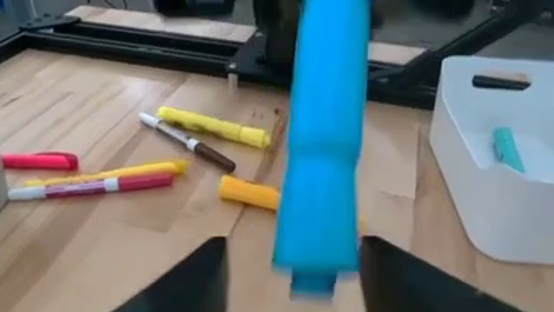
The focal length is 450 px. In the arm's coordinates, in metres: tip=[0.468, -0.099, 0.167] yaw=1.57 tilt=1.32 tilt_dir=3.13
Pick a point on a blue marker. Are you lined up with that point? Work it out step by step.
Blue marker: pixel (316, 235)
Going straight down, the gripper lands at: (298, 260)
Gap right in the picture ≈ -0.001 m
Gap up in the picture ≈ -0.016 m (measured in the arm's xy plane; from this camera angle, the point appears above the landing spot)
Picture right, in the arm's axes = (cos(yaw), sin(yaw)) = (cos(1.57), sin(1.57)) = (0.001, 1.000)
Picture up, in the arm's axes = (-sin(yaw), cos(yaw)) = (-1.000, 0.001)
Move = gap right × picture right + gap up × picture up = -0.001 × (0.001, 1.000) + (-0.016) × (-1.000, 0.001) = (0.016, -0.001) m
Goal = tip + move = (0.468, -0.099) + (0.016, -0.001) = (0.484, -0.100) m
Distance to move = √(0.016² + (-0.001)²) = 0.016 m
Lined up (within 0.02 m)? 0.016 < 0.02, so yes
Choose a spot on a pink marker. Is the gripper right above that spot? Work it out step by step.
Pink marker: pixel (123, 184)
Going straight down, the gripper lands at: (298, 260)
Gap right in the picture ≈ -0.116 m
Gap up in the picture ≈ 0.232 m
Picture right, in the arm's axes = (cos(yaw), sin(yaw)) = (cos(1.57), sin(1.57)) = (0.001, 1.000)
Picture up, in the arm's axes = (-sin(yaw), cos(yaw)) = (-1.000, 0.001)
Move = gap right × picture right + gap up × picture up = -0.116 × (0.001, 1.000) + 0.232 × (-1.000, 0.001) = (-0.232, -0.116) m
Goal = tip + move = (0.468, -0.099) + (-0.232, -0.116) = (0.236, -0.215) m
Distance to move = √((-0.232)² + (-0.116)²) = 0.259 m
Lined up (within 0.02 m)? 0.259 ≥ 0.02, so no
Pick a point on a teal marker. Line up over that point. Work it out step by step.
Teal marker: pixel (503, 135)
Going straight down, the gripper lands at: (298, 260)
Gap right in the picture ≈ 0.240 m
Gap up in the picture ≈ 0.310 m
Picture right, in the arm's axes = (cos(yaw), sin(yaw)) = (cos(1.57), sin(1.57)) = (0.001, 1.000)
Picture up, in the arm's axes = (-sin(yaw), cos(yaw)) = (-1.000, 0.001)
Move = gap right × picture right + gap up × picture up = 0.240 × (0.001, 1.000) + 0.310 × (-1.000, 0.001) = (-0.310, 0.240) m
Goal = tip + move = (0.468, -0.099) + (-0.310, 0.240) = (0.158, 0.141) m
Distance to move = √((-0.310)² + 0.240²) = 0.392 m
Already lined up (within 0.02 m)? 0.392 ≥ 0.02, so no
